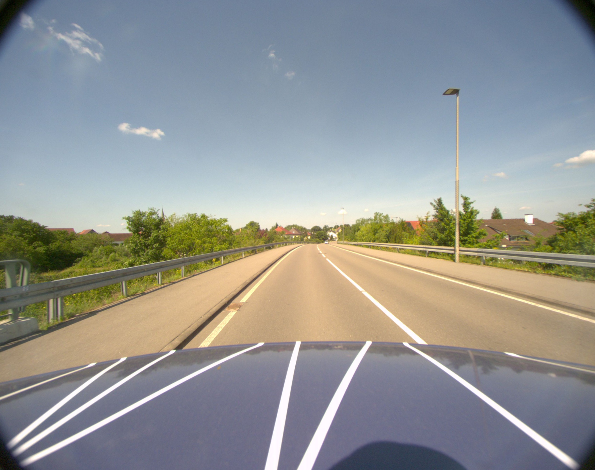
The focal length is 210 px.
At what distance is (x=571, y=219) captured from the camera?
9417mm

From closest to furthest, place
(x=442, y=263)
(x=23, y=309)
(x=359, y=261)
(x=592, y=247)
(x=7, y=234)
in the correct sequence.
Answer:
(x=23, y=309) < (x=592, y=247) < (x=442, y=263) < (x=359, y=261) < (x=7, y=234)

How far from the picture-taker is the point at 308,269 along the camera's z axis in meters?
10.5

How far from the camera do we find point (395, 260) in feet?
41.6

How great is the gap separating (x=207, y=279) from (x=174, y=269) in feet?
4.12

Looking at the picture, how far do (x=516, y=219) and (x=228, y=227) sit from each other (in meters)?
41.9

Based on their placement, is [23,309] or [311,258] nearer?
[23,309]

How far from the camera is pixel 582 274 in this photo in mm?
6396

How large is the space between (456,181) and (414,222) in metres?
45.3

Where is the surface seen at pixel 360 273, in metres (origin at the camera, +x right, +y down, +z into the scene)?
(2.67, 1.55, 8.95)

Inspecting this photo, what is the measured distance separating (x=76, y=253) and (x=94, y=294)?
100.0 m

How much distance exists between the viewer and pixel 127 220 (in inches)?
535

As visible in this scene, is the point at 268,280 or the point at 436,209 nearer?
the point at 268,280

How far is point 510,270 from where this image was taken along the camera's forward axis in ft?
26.0

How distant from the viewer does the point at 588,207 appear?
28.5 ft

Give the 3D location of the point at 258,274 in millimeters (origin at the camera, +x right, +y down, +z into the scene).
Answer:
(-1763, 1596, 9079)

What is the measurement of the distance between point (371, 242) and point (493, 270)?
53.5 feet

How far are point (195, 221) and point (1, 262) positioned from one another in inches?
3489

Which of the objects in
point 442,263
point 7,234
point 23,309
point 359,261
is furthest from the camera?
point 7,234

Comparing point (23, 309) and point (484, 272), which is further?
point (484, 272)

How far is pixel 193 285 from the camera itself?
23.0 feet

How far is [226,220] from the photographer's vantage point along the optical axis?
17160 millimetres

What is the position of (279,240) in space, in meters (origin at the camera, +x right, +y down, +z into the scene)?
(-3.54, 0.55, 37.82)
